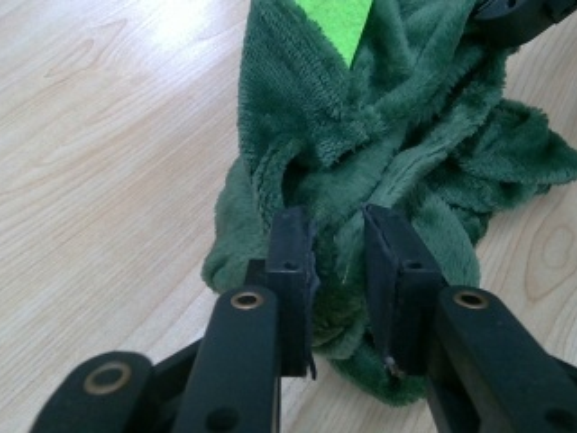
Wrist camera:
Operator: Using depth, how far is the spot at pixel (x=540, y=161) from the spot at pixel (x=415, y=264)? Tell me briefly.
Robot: About 13.1 centimeters apart.
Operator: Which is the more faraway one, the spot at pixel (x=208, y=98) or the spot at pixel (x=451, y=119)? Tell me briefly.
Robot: That's the spot at pixel (x=208, y=98).
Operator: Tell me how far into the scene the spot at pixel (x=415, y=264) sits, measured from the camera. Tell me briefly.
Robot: Close to 7.6 centimeters.
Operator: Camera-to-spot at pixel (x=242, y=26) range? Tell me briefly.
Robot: 24.6 centimeters.
